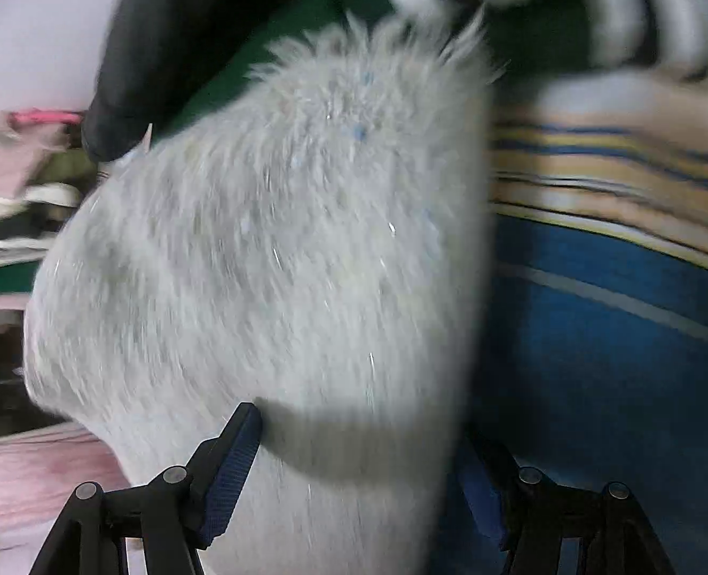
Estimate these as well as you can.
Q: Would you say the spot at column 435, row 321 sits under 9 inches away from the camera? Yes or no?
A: yes
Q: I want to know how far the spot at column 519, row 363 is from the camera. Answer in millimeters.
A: ~97 millimeters
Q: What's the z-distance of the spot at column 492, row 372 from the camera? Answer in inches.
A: ~4.0 inches
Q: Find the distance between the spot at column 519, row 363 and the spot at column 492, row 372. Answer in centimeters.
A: ~1.0 centimeters
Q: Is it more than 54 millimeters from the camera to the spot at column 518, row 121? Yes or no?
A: yes
